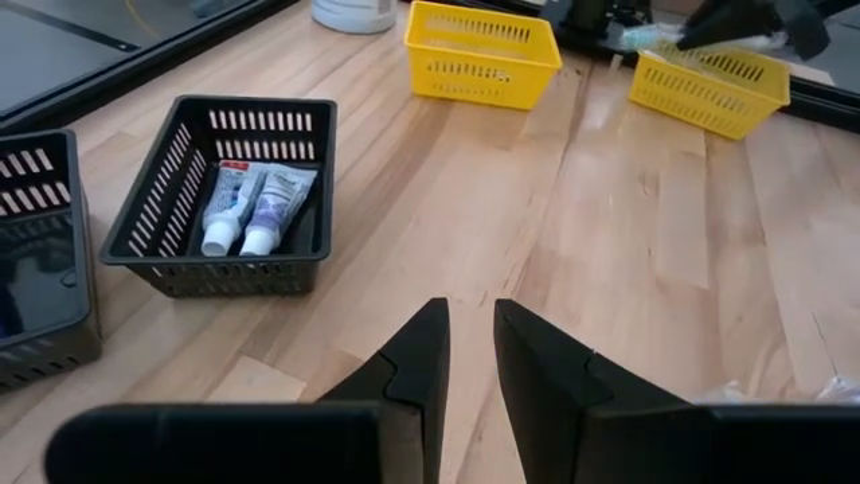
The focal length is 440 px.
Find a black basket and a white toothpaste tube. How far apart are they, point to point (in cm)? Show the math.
Black basket: at (219, 128), depth: about 32.7 cm
White toothpaste tube: at (278, 202), depth: about 29.5 cm
Difference across the image: about 8.2 cm
Depth difference = 32.7 - 29.5 = 3.2 cm
Straight-line distance = sqrt(difference across the image^2 + depth difference^2) = sqrt(8.2^2 + 3.2^2) = 8.8 cm
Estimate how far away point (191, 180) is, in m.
0.31
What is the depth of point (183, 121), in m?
0.31
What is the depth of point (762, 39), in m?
0.42
